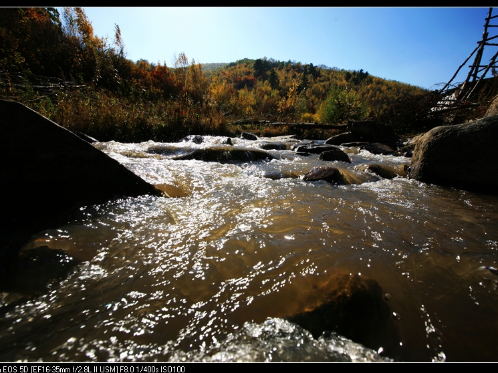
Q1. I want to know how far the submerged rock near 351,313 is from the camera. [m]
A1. The camera is 0.898 m from the submerged rock near 351,313.

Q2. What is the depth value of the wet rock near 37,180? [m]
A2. Roughly 1.366 m from the viewpoint.

